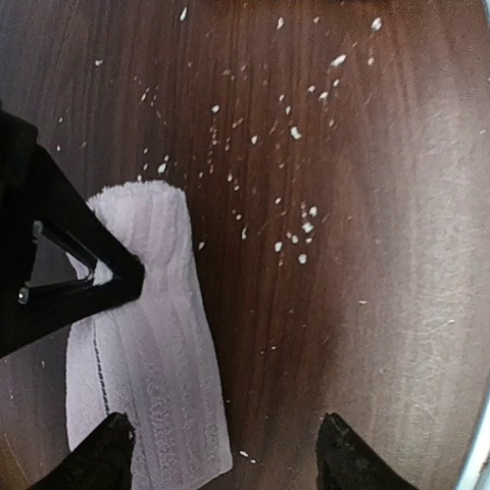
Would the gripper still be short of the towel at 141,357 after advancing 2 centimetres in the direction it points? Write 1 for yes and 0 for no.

1

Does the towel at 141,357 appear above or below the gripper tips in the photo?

above

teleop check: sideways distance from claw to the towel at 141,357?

left: 3.4 centimetres

